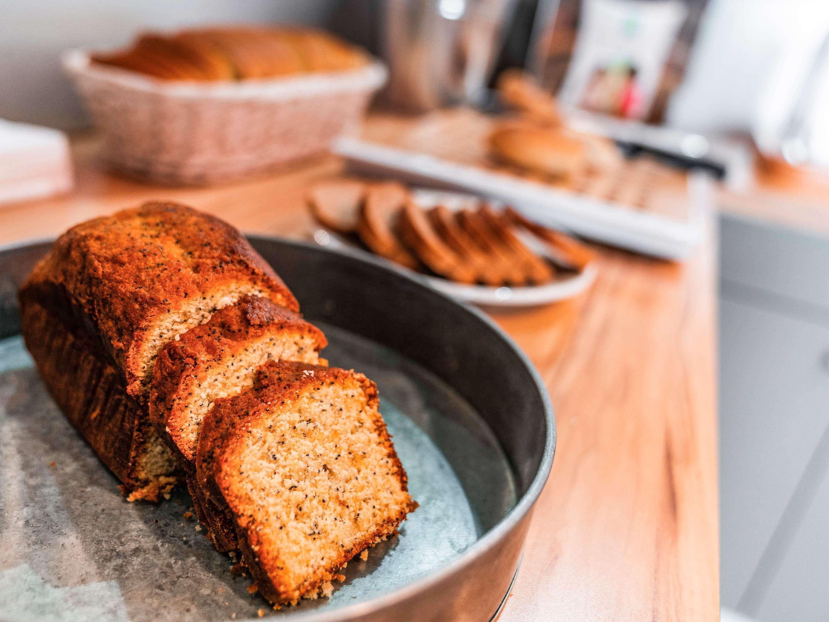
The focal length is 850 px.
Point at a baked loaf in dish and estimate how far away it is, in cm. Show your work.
Pixel: (215, 392)
Edge pixels: (62, 236), (364, 548)
Apparent span = sqrt((364 - 62)**2 + (548 - 236)**2) = 434 px
Real span ~ 16.8 cm
Distance from the camera = focal length * real span / apparent span = 850 * 16.8 / 434 = 32.9 cm
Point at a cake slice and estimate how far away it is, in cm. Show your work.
Pixel: (302, 474)
Edge pixels: (291, 363), (314, 595)
Apparent span = sqrt((314 - 291)**2 + (595 - 363)**2) = 233 px
Real span ~ 8.6 cm
Distance from the camera = focal length * real span / apparent span = 850 * 8.6 / 233 = 31.4 cm
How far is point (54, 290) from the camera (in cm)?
37.0
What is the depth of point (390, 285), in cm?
43.4
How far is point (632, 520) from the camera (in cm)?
36.9
